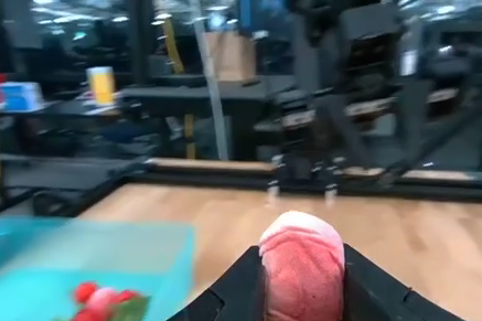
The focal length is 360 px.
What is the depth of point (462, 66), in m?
0.345
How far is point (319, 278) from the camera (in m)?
0.087
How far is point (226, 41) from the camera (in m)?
1.125
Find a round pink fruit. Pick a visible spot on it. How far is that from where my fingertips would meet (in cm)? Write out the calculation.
Where the fingertips would meet: at (298, 264), depth ≈ 11.0 cm
Round pink fruit: at (301, 271), depth ≈ 8.8 cm
Forward = object depth - fingertip depth = 8.8 - 11.0 = -2.2 cm
Right of the fingertips ≈ -0.1 cm
Down from the fingertips ≈ -0.2 cm
Straight-line distance = √(forward² + right² + down²) = √((-2.2)² + (-0.1)² + (-0.2)²) = 2.2 cm
